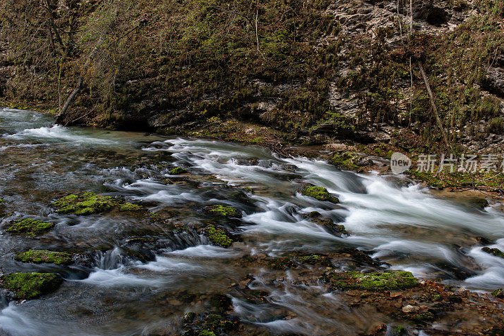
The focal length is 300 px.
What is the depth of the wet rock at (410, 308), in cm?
292.6
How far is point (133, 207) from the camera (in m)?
4.789
